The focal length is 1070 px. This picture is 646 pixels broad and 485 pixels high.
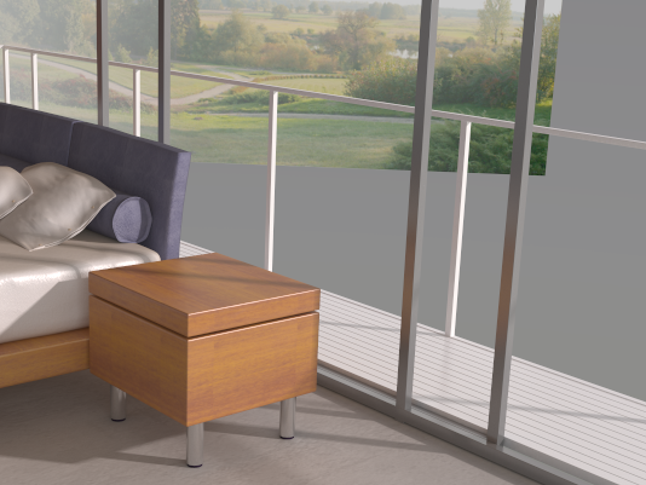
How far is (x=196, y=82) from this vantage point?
24.2 meters

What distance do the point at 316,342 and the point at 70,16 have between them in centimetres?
2139

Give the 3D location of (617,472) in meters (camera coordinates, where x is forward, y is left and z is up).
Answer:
(3.53, -0.98, -0.77)

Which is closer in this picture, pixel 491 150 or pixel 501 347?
pixel 501 347

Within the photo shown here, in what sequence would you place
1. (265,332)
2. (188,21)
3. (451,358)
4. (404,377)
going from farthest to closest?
(188,21)
(451,358)
(404,377)
(265,332)

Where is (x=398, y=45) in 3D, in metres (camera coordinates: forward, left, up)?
(24.14, -1.70, 4.40)

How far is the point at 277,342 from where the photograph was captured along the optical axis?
369 centimetres

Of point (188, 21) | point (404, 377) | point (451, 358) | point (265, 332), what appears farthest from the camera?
point (188, 21)

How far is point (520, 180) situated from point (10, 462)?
1.95m

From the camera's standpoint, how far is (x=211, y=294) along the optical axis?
11.9ft

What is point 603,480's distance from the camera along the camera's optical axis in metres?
3.48

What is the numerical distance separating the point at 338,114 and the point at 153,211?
20317 mm

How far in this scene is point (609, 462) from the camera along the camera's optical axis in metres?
3.60

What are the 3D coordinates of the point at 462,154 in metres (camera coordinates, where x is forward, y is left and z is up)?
(4.69, -0.61, 0.39)

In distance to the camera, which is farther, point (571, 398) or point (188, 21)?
point (188, 21)

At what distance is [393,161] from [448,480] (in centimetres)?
2135

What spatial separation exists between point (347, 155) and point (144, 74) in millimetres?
4891

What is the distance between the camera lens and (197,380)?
3.49 metres

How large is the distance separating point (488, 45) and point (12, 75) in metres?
10.6

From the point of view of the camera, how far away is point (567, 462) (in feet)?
11.8

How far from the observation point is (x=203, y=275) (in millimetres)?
3883

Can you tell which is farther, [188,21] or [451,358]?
[188,21]

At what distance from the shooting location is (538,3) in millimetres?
3420
